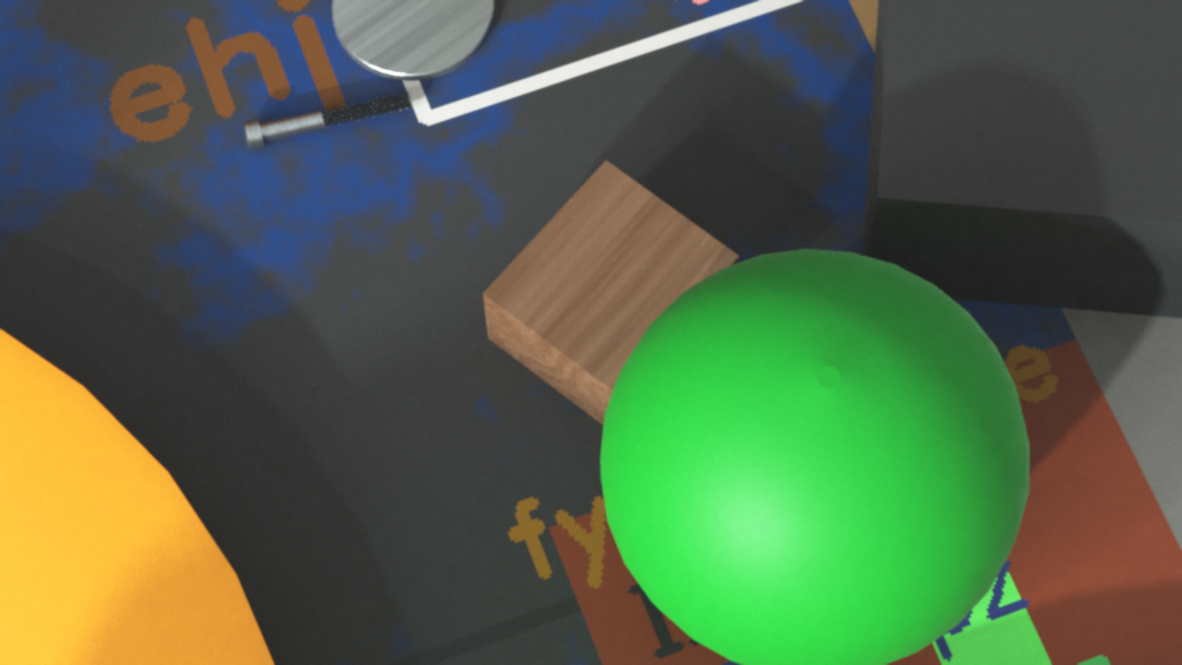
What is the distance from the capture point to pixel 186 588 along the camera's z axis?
1.164 ft

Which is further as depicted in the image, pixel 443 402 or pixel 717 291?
pixel 443 402

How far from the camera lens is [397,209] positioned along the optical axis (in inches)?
15.58

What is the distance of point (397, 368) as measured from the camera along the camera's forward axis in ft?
1.263

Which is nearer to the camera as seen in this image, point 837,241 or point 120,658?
point 120,658

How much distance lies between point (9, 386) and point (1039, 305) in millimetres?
150

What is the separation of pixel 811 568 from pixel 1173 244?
0.266 ft

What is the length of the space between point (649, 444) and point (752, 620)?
0.026 meters

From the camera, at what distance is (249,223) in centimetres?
39.5

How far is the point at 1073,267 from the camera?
1.230ft

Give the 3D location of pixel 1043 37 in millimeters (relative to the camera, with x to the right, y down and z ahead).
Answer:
(64, -42, 372)

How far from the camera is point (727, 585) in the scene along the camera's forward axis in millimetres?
327

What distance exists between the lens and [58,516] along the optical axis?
0.361m

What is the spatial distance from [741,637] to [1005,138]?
0.273 feet

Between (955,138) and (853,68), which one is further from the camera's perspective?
(853,68)

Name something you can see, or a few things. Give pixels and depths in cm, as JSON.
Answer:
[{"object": "block", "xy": [597, 284], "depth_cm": 37.3}, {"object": "bolt", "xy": [319, 120], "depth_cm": 39.8}]

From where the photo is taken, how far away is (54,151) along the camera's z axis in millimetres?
401

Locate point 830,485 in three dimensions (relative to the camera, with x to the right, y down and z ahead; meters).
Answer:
(0.029, 0.019, 0.319)
